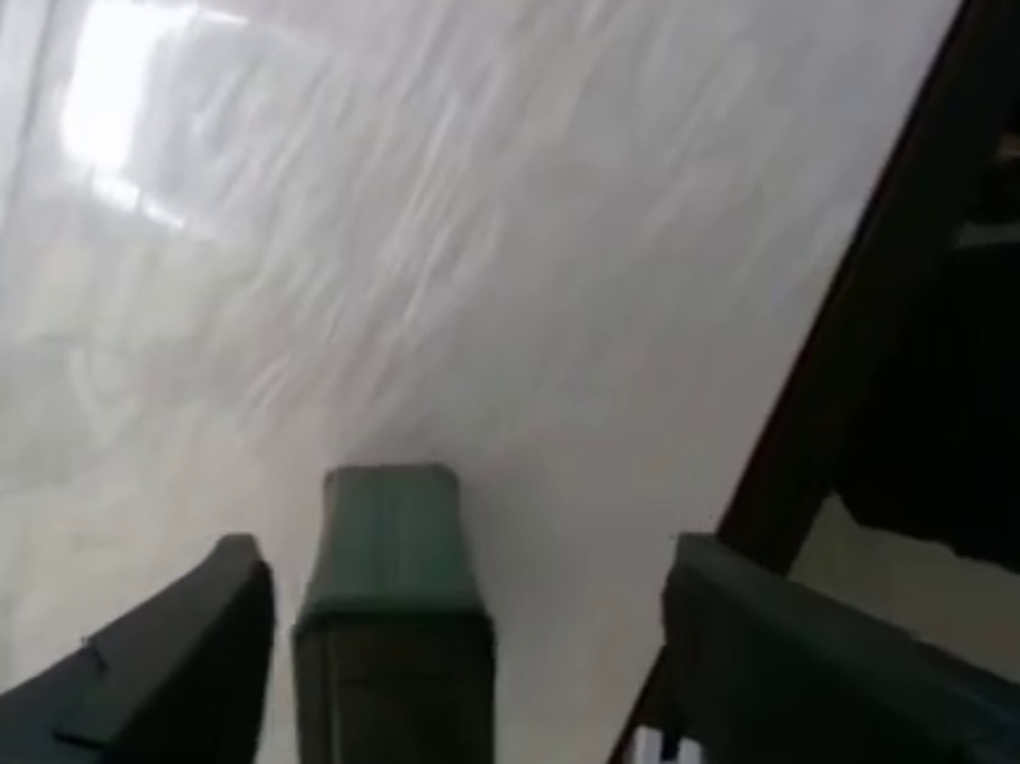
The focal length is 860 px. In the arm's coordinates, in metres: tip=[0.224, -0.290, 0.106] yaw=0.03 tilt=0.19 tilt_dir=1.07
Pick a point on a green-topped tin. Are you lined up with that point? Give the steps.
Green-topped tin: at (394, 649)
Where the gripper would land: (379, 412)
Offset right in the picture ≈ -0.008 m
Offset up in the picture ≈ -0.019 m
Picture right, in the arm's axes = (cos(yaw), sin(yaw)) = (cos(0.03), sin(0.03)) = (1.000, 0.030)
Picture up, in the arm's axes = (-sin(yaw), cos(yaw)) = (-0.030, 1.000)
Move = offset right × picture right + offset up × picture up = -0.008 × (1.000, 0.030) + (-0.019) × (-0.030, 1.000) = (-0.007, -0.019) m
New position = tip + move = (0.224, -0.290) + (-0.007, -0.019) = (0.217, -0.309) m
Length of the move = √((-0.007)² + (-0.019)²) = 0.02025 m
Lined up (within 0.02 m)? 0.02025 ≥ 0.02, so no
